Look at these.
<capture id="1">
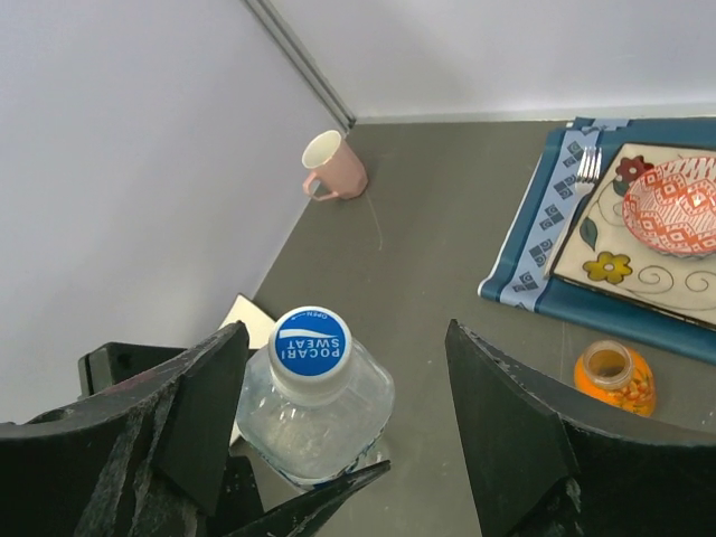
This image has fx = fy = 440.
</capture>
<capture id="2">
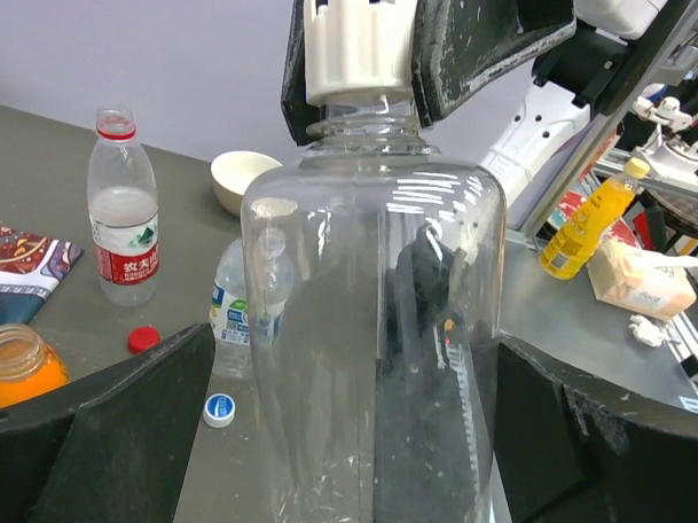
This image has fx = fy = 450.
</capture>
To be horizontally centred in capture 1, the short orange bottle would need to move left.
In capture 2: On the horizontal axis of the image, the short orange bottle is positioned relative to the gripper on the left.
